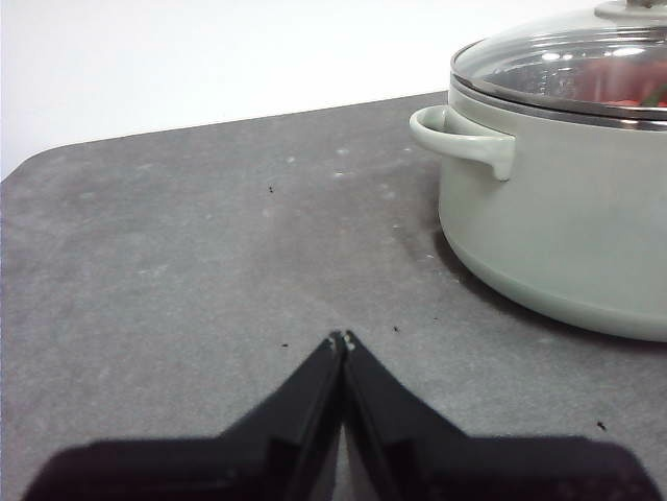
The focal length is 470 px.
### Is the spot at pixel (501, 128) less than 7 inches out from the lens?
No.

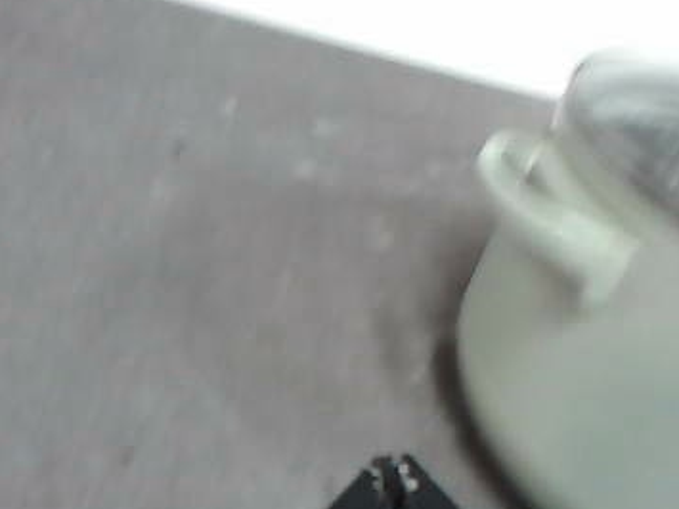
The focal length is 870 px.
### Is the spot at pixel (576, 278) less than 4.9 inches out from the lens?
No.

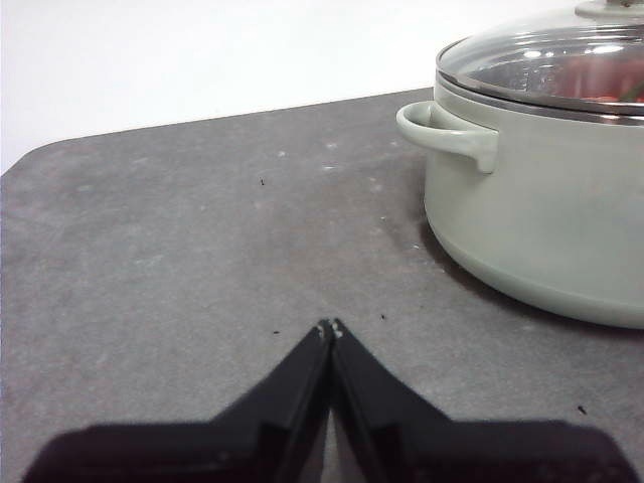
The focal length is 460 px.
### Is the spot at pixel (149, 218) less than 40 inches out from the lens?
Yes.

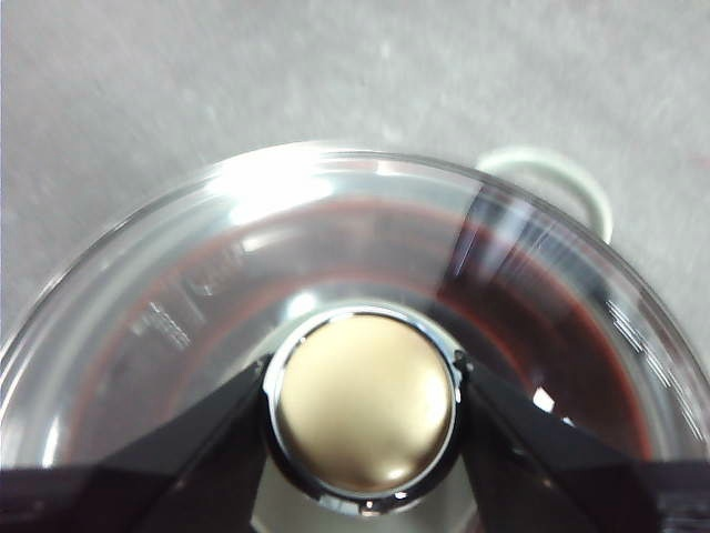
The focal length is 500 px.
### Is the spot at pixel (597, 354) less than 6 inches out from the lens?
No.

